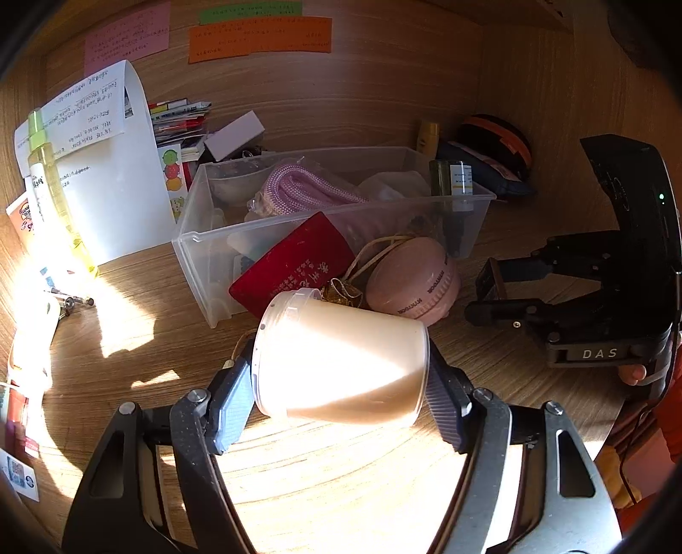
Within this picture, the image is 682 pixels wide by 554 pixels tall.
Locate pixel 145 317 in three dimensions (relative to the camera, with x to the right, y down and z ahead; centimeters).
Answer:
(-16.6, 3.6, 17.6)

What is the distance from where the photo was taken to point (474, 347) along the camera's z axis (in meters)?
0.17

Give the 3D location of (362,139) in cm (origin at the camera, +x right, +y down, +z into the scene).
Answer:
(3.8, -23.1, 40.2)

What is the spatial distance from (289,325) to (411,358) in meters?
0.05

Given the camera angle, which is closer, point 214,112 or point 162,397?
point 162,397

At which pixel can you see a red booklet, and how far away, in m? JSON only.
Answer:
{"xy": [294, 260], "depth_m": 0.155}

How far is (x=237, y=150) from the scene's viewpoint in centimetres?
28.1

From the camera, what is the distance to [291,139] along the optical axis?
1.189 ft

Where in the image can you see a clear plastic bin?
(333, 204)

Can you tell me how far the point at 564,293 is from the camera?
0.680 feet

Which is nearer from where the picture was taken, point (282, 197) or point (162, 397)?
point (162, 397)

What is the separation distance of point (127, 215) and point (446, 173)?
1.097 ft

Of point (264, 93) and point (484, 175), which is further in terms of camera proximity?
point (484, 175)

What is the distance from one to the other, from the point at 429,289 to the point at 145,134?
28.5cm

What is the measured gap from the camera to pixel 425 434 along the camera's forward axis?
0.398ft

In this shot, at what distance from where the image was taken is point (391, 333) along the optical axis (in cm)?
10.0

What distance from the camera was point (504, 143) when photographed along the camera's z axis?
32.7 cm

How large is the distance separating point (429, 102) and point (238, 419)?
1.721 ft

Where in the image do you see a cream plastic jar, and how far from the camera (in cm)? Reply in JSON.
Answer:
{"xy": [341, 358], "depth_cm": 9.1}

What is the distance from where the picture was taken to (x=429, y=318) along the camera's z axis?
0.477 feet

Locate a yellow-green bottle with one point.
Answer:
(51, 179)

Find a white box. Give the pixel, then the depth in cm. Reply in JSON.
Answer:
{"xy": [234, 134], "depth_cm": 26.5}
